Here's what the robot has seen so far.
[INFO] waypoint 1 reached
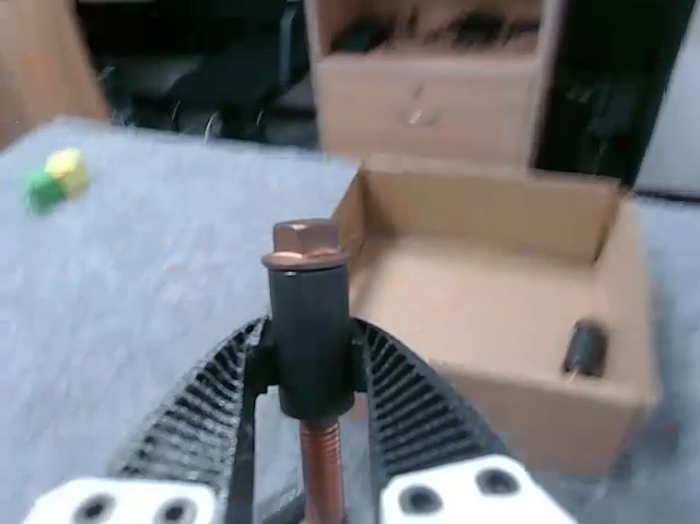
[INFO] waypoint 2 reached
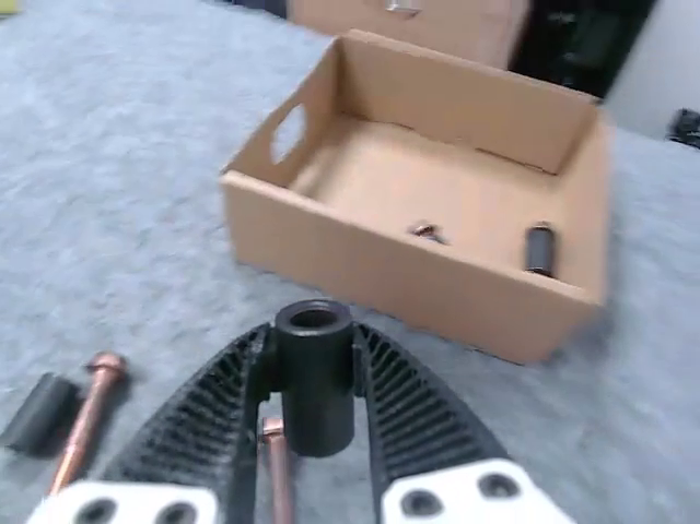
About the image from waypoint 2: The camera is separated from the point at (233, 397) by 4.0 inches.
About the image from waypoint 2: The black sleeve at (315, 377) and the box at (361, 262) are 5.2 inches apart.
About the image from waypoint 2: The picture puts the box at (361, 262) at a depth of 10.0 inches.
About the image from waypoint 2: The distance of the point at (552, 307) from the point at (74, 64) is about 16.0 inches.
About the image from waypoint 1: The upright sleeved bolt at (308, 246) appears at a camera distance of 4.3 inches.
